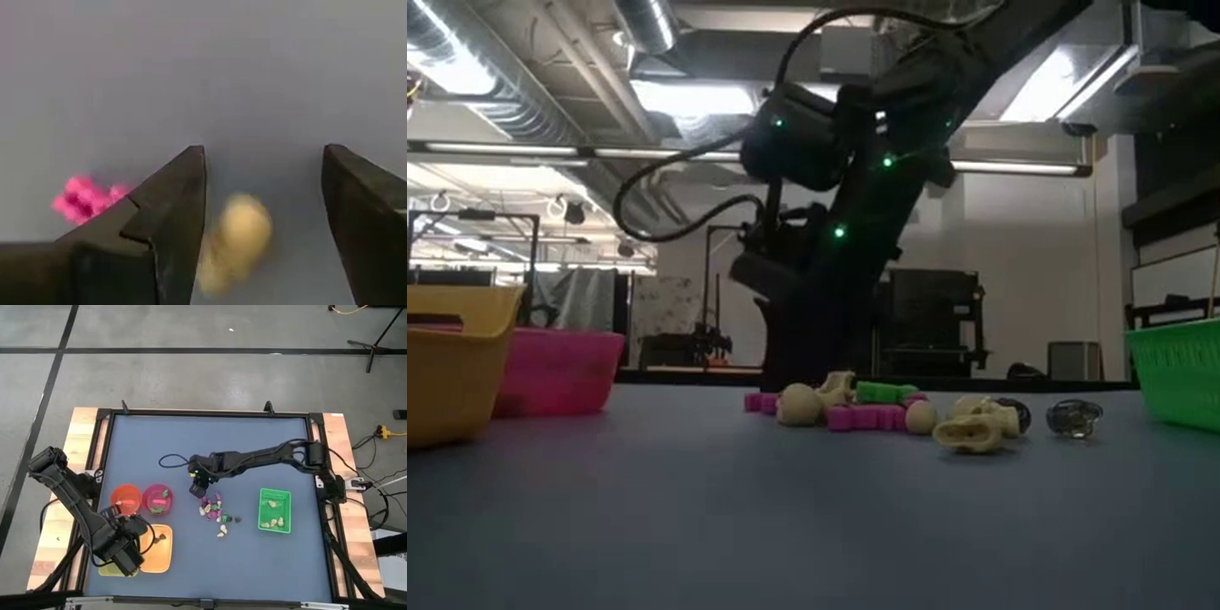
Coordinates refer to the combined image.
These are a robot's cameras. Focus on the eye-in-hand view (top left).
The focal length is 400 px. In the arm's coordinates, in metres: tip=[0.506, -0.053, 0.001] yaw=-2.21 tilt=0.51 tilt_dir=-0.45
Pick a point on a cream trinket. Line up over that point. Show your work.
Cream trinket: pixel (237, 237)
Spot straight below the gripper: (266, 167)
Gap right in the picture ≈ -0.008 m
Gap up in the picture ≈ -0.017 m
Picture right, in the arm's axes = (cos(yaw), sin(yaw)) = (cos(-2.21), sin(-2.21)) = (-0.597, -0.803)
Picture up, in the arm's axes = (-sin(yaw), cos(yaw)) = (0.803, -0.597)
Move = gap right × picture right + gap up × picture up = -0.008 × (-0.597, -0.803) + (-0.017) × (0.803, -0.597) = (-0.009, 0.017) m
New position = tip + move = (0.506, -0.053) + (-0.009, 0.017) = (0.497, -0.036) m
Length of the move = √((-0.009)² + 0.017²) = 0.019 m
Already lined up (within 0.02 m)? 0.019 < 0.02, so yes
